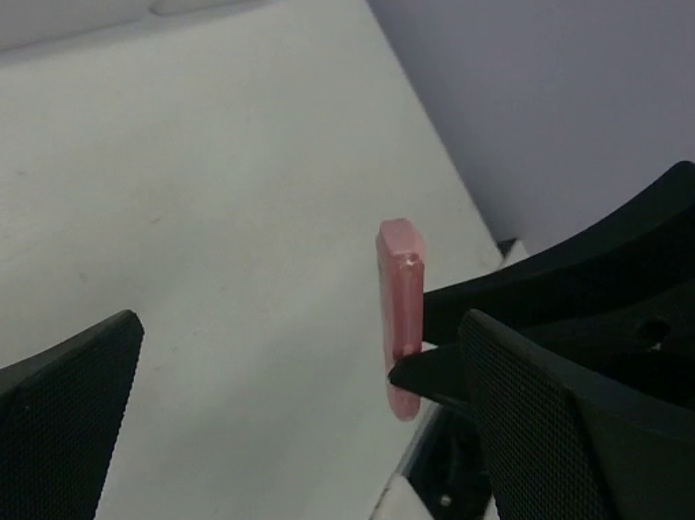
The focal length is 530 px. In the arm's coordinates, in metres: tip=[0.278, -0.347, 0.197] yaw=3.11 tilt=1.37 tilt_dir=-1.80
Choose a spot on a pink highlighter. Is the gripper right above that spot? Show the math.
Pink highlighter: pixel (400, 246)
Where the gripper would land: (44, 418)
Error right in the image ≈ 0.032 m
Error up in the image ≈ 0.037 m
Image right, in the arm's axes = (cos(yaw), sin(yaw)) = (cos(3.11), sin(3.11)) = (-1.000, 0.032)
Image up, in the arm's axes = (-sin(yaw), cos(yaw)) = (-0.032, -1.000)
Move = error right × image right + error up × image up = 0.032 × (-1.000, 0.032) + 0.037 × (-0.032, -1.000) = (-0.033, -0.036) m
Goal = tip + move = (0.278, -0.347) + (-0.033, -0.036) = (0.245, -0.383) m
Distance to move = √((-0.033)² + (-0.036)²) = 0.049 m
Lined up (within 0.02 m)? 0.049 ≥ 0.02, so no
